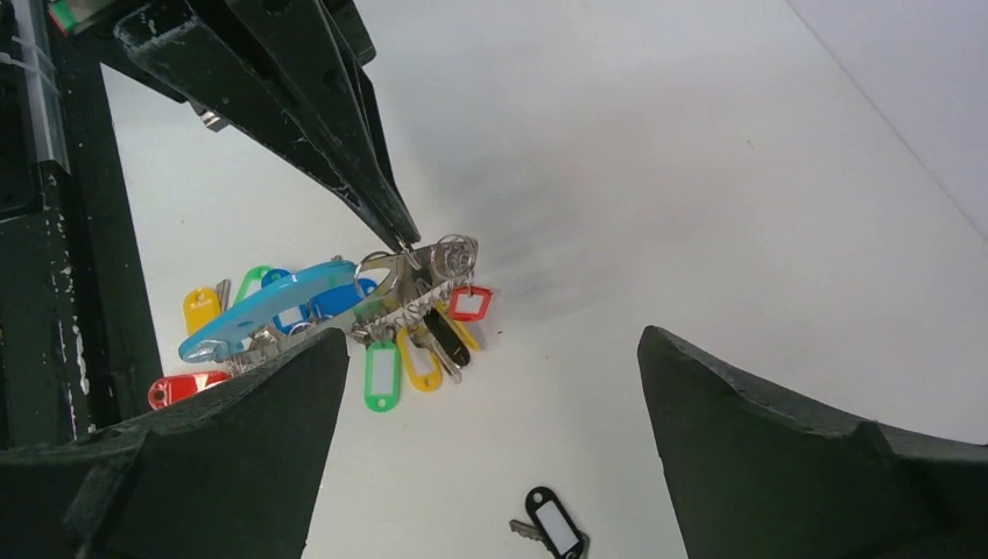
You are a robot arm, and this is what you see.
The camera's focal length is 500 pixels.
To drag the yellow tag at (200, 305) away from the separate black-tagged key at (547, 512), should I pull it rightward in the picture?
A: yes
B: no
B
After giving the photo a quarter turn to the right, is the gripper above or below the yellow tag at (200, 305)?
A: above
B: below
B
